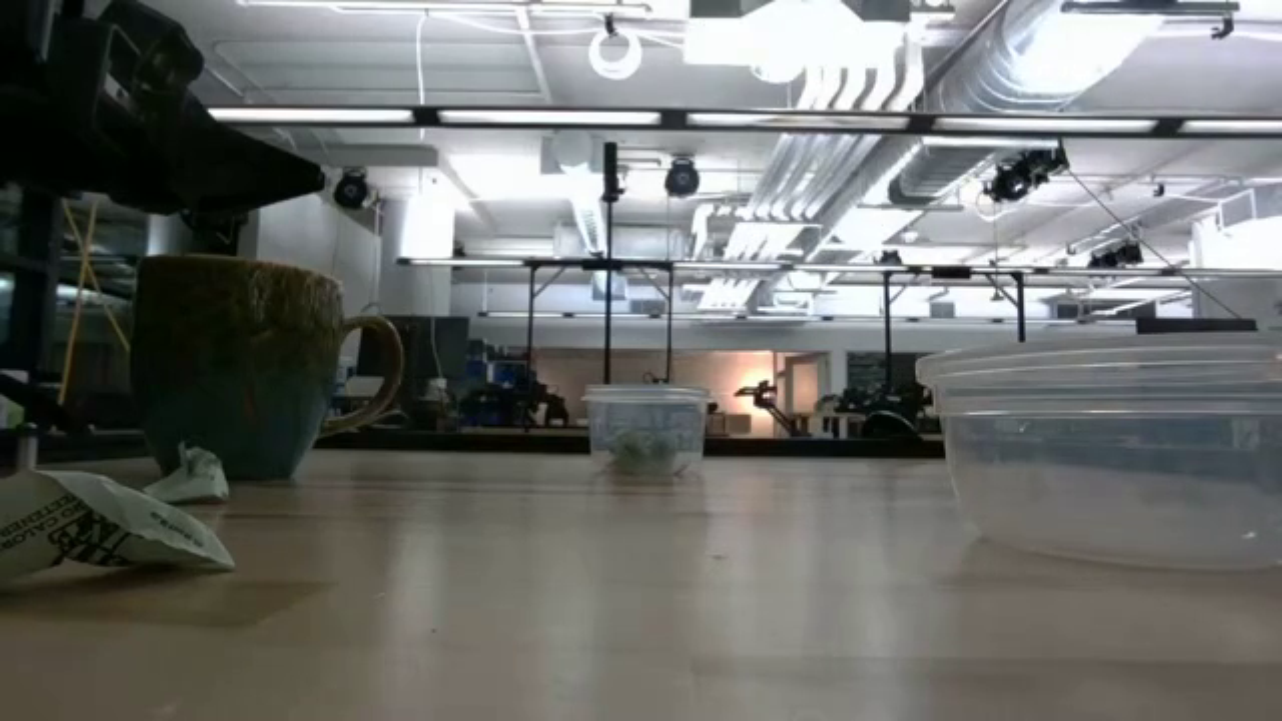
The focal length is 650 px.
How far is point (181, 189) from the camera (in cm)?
36.7
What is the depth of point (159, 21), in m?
0.376
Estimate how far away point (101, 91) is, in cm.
30.2
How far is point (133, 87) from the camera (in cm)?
35.0
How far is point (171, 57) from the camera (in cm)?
39.5
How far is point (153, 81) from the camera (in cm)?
39.0
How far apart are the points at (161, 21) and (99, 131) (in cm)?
11.9
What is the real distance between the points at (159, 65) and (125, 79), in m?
0.032
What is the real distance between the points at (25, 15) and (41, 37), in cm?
1.3
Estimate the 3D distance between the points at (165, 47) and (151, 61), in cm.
1.3
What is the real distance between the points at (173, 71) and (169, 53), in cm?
1.3
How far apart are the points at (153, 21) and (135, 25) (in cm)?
0.9
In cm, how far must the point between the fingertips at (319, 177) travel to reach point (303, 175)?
1.6
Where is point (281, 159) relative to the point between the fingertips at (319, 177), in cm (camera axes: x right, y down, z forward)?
-1.2, -0.5, -2.1
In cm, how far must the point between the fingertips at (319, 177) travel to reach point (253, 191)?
4.3
